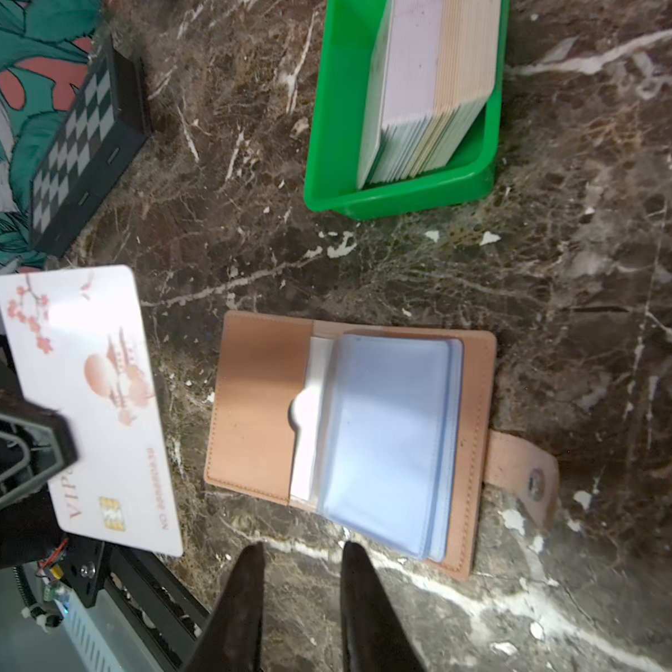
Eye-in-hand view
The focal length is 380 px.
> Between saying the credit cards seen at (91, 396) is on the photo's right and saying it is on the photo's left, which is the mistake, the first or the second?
the first
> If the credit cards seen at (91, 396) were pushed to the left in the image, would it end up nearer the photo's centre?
no
